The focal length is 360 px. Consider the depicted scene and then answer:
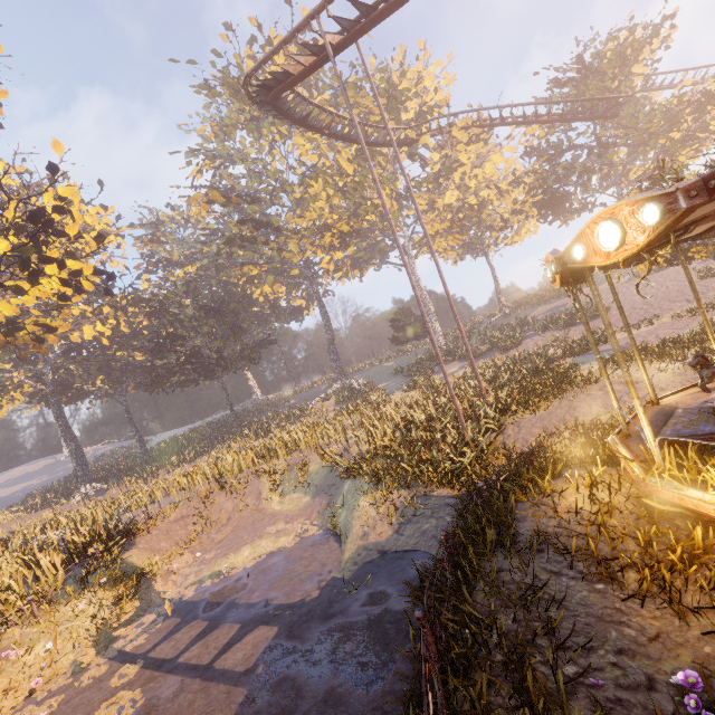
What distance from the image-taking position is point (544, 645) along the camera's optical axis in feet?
14.2

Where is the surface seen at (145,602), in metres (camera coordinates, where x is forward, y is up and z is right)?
(11.12, -7.63, -6.59)

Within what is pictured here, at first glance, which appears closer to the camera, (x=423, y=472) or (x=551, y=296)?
(x=423, y=472)

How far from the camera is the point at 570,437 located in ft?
32.0

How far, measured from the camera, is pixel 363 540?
9984 millimetres

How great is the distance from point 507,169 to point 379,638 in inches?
1725

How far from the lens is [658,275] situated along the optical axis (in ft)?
95.5

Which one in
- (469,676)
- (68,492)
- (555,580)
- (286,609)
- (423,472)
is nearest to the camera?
(469,676)

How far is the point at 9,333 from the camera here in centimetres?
2208

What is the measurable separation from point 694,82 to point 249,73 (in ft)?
152

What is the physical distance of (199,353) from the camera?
3644cm

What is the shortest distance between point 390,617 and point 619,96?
3545 cm

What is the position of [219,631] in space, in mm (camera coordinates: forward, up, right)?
(8500, -6521, -3280)

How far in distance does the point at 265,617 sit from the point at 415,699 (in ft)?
15.8

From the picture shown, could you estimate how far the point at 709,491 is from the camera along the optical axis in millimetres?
4344

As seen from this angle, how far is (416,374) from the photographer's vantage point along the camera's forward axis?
107 ft

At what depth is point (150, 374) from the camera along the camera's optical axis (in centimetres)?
4028

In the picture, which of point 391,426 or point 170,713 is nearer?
point 170,713

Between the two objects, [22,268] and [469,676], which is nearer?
[469,676]

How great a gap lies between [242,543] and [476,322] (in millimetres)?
41381

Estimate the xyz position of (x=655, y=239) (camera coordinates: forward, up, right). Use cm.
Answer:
(402, 132, 334)

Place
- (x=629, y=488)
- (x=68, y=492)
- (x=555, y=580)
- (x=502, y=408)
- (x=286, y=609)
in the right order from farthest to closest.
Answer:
(x=68, y=492) > (x=502, y=408) > (x=286, y=609) > (x=629, y=488) > (x=555, y=580)

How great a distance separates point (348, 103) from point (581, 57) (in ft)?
113
